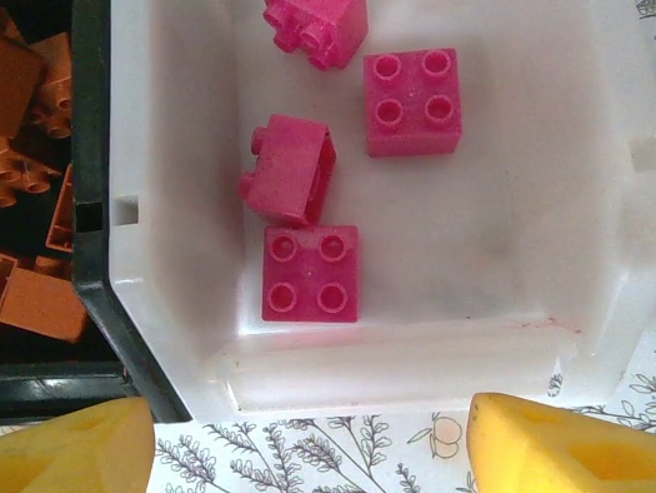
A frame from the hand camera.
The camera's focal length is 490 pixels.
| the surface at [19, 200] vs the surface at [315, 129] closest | the surface at [315, 129] |
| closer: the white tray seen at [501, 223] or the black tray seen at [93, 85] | the black tray |
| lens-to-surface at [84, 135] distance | 4.6 inches |
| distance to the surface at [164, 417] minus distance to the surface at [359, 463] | -1.0 inches |
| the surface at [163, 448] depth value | 7.1 inches |
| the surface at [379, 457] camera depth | 6.8 inches |
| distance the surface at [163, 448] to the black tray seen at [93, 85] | 5.2 inches |
